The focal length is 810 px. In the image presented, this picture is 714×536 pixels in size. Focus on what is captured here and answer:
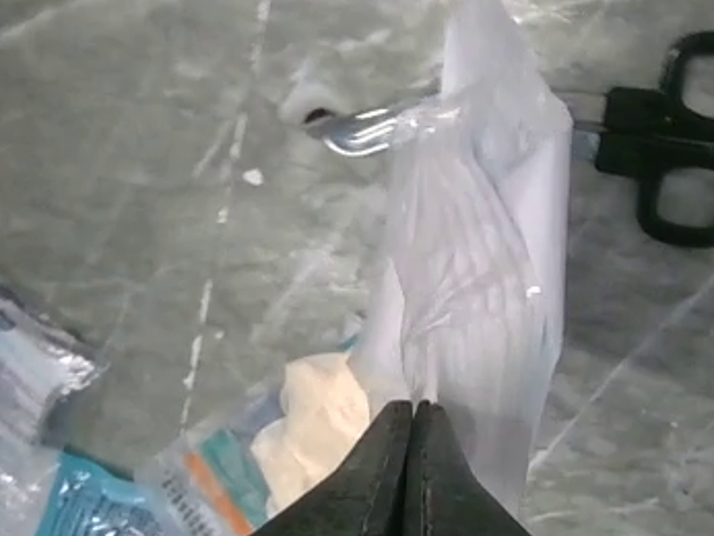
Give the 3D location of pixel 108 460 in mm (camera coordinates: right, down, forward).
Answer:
(-101, 79, 340)

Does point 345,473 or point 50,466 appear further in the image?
point 50,466

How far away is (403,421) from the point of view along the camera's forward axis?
12.8 cm

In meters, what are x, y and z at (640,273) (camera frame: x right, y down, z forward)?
(0.090, 0.002, 0.250)

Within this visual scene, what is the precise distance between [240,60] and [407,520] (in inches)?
8.80

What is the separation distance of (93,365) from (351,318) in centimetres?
10.9

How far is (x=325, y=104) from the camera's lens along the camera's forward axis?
0.279 meters

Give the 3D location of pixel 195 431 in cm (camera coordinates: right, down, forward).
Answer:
(-6.2, 6.4, 32.0)

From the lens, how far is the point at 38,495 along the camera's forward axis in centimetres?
34.3

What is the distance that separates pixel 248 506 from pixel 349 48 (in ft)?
0.562

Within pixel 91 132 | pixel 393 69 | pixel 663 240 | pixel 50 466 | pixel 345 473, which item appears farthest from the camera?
pixel 50 466

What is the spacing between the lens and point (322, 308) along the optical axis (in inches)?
11.50

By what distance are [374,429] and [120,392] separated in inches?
9.07

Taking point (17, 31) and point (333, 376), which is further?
point (17, 31)

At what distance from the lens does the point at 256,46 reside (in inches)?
11.18

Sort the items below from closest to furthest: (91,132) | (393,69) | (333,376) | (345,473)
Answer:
1. (345,473)
2. (393,69)
3. (333,376)
4. (91,132)

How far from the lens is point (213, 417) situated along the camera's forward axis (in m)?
0.317

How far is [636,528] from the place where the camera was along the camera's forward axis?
0.264 m

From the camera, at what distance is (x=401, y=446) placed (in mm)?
116

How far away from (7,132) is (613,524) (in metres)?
0.268

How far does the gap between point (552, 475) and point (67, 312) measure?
0.199 metres

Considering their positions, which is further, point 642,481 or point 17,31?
point 17,31

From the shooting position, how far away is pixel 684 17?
0.764ft
